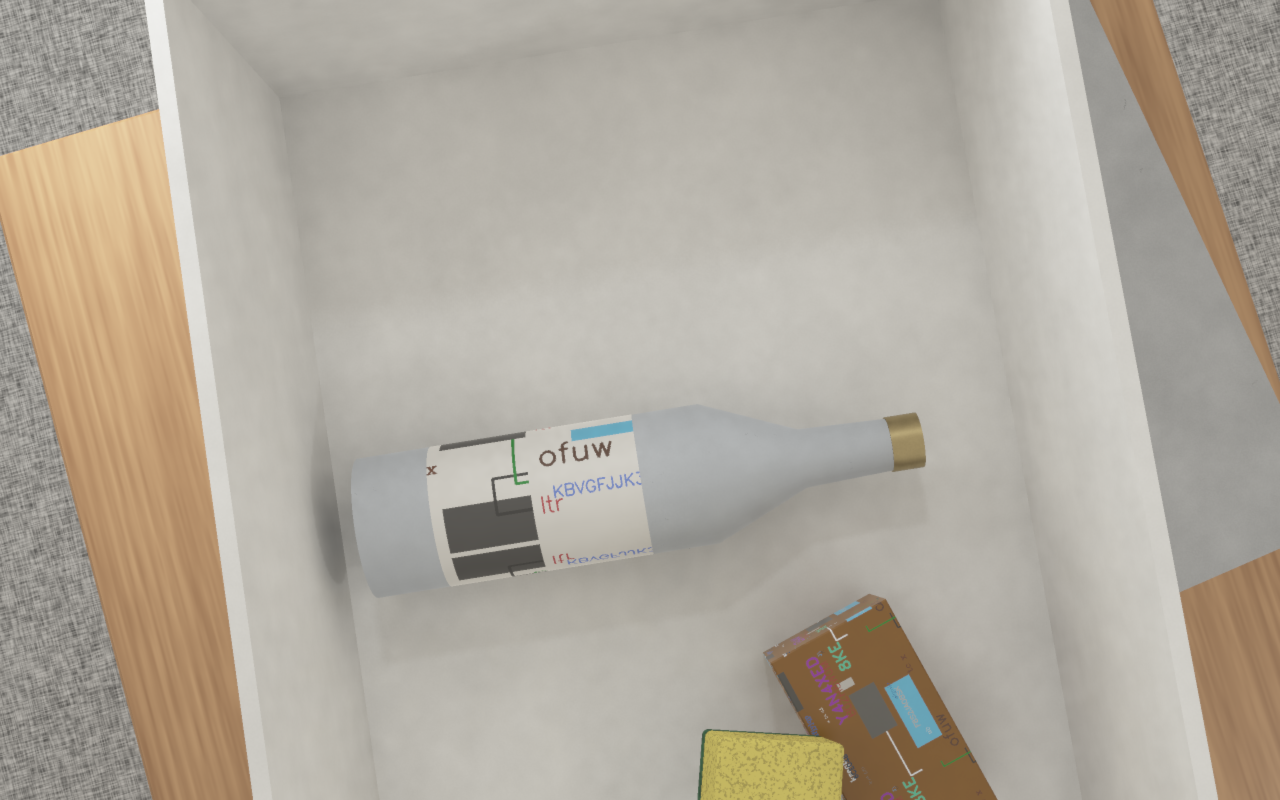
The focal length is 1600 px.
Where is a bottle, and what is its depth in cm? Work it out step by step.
Position in the image: (597, 491)
Edge pixels: (355, 530), (923, 439)
Apparent size = √((923 - 355)² + (530 - 439)²) = 575 px
Real size ≈ 30.1 cm
Distance from the camera = focal length · real size / apparent size = 1600 · 30.1 / 575 = 83.8 cm
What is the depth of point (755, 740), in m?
0.772
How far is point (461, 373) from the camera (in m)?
0.906
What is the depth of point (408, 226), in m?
0.914
